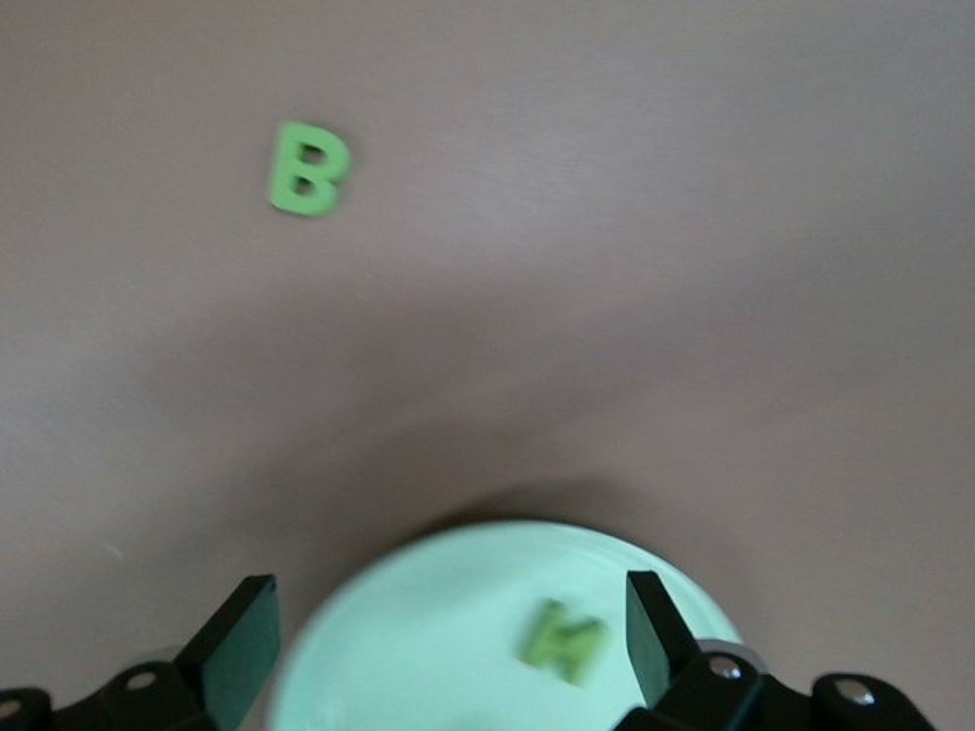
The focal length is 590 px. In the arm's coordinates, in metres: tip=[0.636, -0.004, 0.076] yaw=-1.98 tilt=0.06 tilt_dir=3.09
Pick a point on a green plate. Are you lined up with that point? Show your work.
Green plate: pixel (418, 648)
Spot straight below the gripper: (458, 478)
Offset right in the picture ≈ -0.019 m
Offset up in the picture ≈ -0.075 m
Picture right, in the arm's axes = (cos(yaw), sin(yaw)) = (cos(-1.98), sin(-1.98)) = (-0.398, -0.917)
Picture up, in the arm's axes = (-sin(yaw), cos(yaw)) = (0.917, -0.398)
Move = offset right × picture right + offset up × picture up = -0.019 × (-0.398, -0.917) + (-0.075) × (0.917, -0.398) = (-0.061, 0.047) m
New position = tip + move = (0.636, -0.004) + (-0.061, 0.047) = (0.575, 0.043) m
Length of the move = √((-0.061)² + 0.047²) = 0.077 m
Lined up (within 0.02 m)? 0.077 ≥ 0.02, so no
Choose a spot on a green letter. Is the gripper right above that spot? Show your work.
Green letter: pixel (302, 183)
Spot straight below the gripper: (458, 478)
Offset right in the picture ≈ -0.056 m
Offset up in the picture ≈ 0.119 m
Picture right, in the arm's axes = (cos(yaw), sin(yaw)) = (cos(-1.98), sin(-1.98)) = (-0.398, -0.917)
Picture up, in the arm's axes = (-sin(yaw), cos(yaw)) = (0.917, -0.398)
Move = offset right × picture right + offset up × picture up = -0.056 × (-0.398, -0.917) + 0.119 × (0.917, -0.398) = (0.131, 0.004) m
New position = tip + move = (0.636, -0.004) + (0.131, 0.004) = (0.767, 0.000) m
Length of the move = √(0.131² + 0.004²) = 0.131 m
Lined up (within 0.02 m)? 0.131 ≥ 0.02, so no
